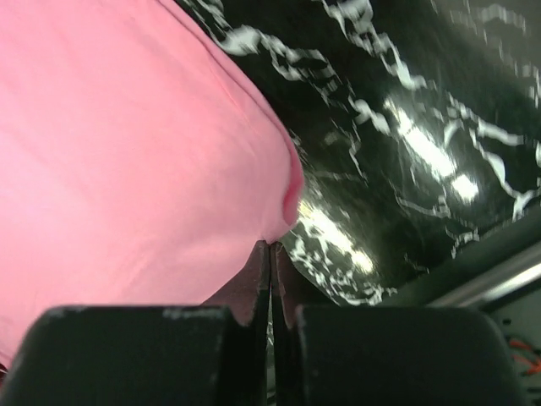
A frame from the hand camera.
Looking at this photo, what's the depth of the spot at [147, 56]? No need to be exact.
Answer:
I'd say 25 centimeters.
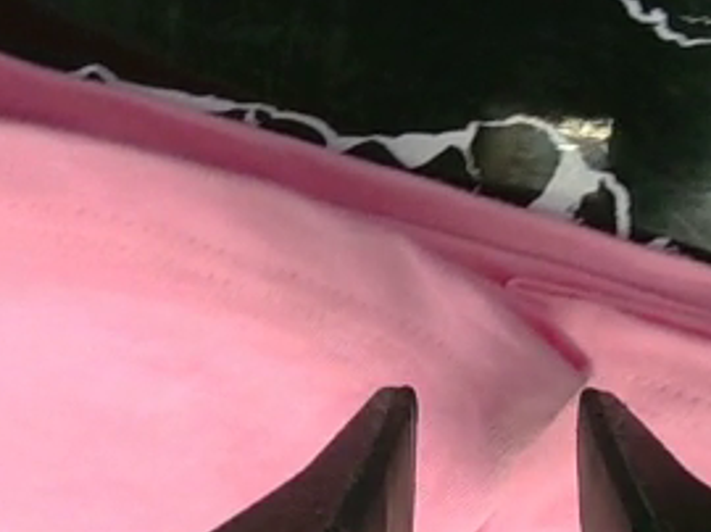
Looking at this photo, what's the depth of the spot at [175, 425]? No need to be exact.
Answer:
I'd say 19 centimeters.
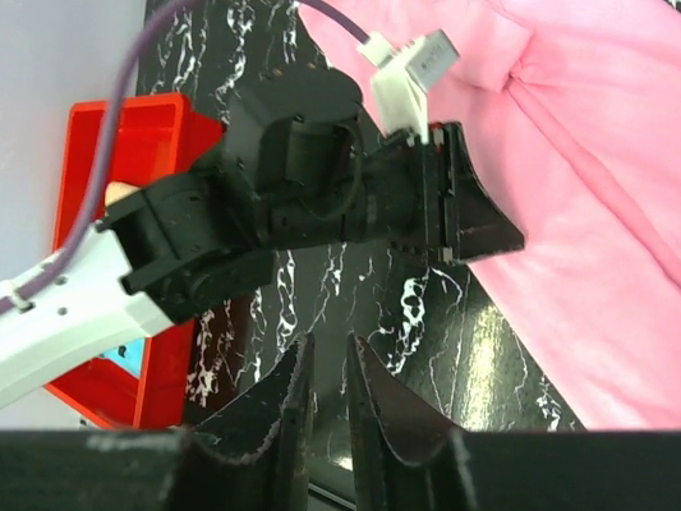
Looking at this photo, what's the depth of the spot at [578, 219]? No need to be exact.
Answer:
I'd say 39 centimeters.
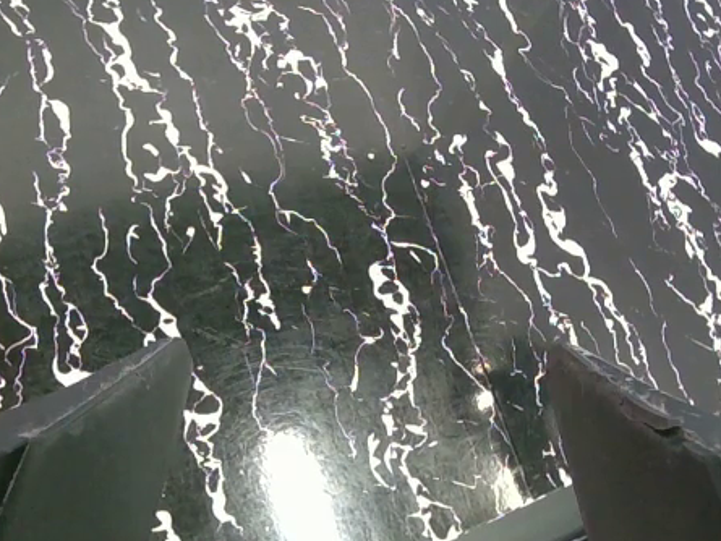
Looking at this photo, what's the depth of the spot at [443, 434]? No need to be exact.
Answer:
I'd say 45 centimeters.
